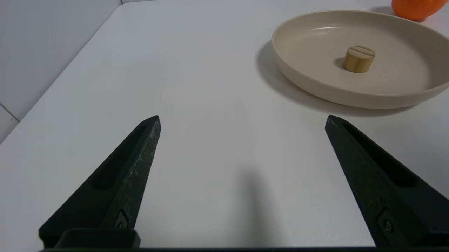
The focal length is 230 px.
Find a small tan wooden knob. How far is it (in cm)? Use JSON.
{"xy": [359, 57], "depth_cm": 27.0}
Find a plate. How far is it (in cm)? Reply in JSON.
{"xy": [406, 78], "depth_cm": 26.6}
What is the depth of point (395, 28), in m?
0.317
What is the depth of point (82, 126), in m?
0.255
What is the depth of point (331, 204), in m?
0.176
